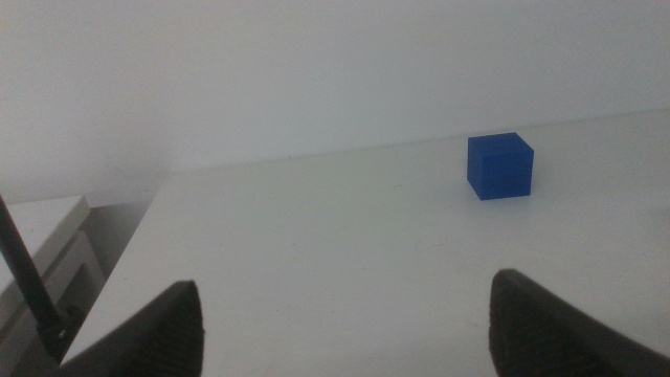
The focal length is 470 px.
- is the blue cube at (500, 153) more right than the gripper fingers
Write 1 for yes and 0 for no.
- 1
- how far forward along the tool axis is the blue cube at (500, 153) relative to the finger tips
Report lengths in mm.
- Around 349 mm to go.
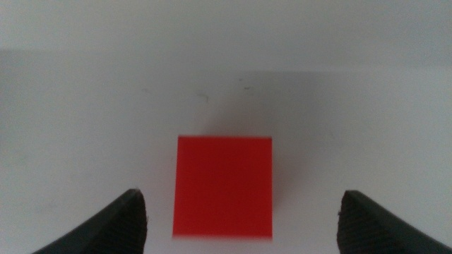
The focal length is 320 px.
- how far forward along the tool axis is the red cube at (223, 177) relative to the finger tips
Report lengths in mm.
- Around 44 mm to go.
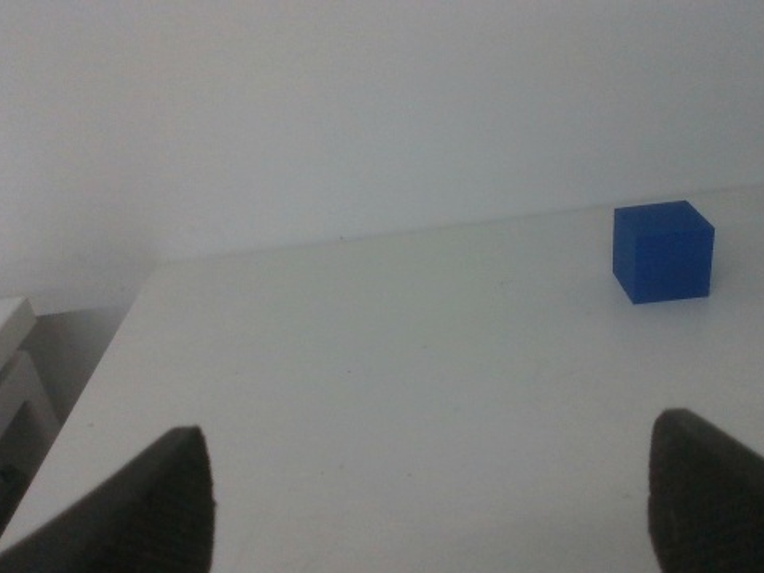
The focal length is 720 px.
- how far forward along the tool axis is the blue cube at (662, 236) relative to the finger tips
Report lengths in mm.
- Around 347 mm to go.
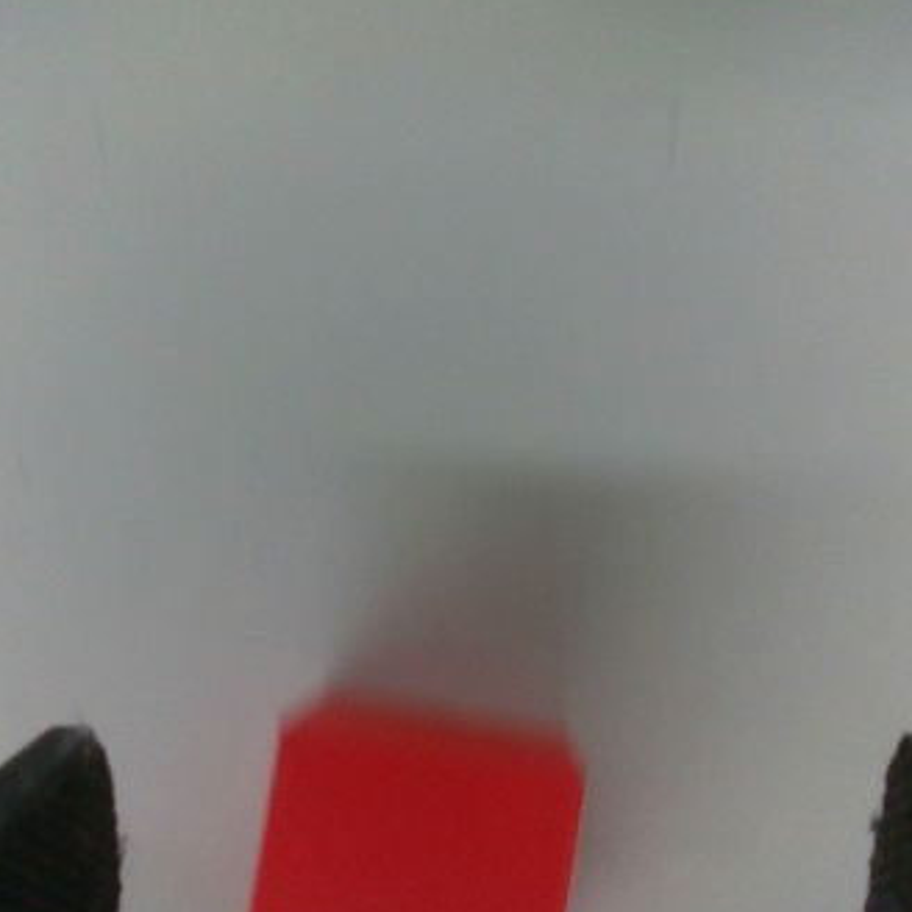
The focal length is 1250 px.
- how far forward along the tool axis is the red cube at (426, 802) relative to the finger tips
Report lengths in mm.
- Around 76 mm to go.
